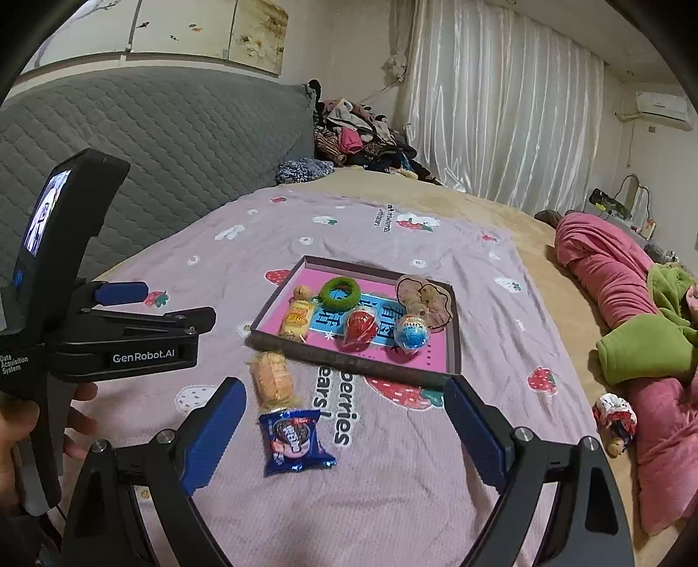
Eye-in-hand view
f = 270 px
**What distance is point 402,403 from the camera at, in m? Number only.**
0.325

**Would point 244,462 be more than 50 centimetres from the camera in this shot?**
No

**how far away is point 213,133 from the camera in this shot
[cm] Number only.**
75.2

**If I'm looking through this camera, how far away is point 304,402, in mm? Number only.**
313

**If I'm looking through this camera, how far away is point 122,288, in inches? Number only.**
6.7

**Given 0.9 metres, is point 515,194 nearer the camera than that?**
No

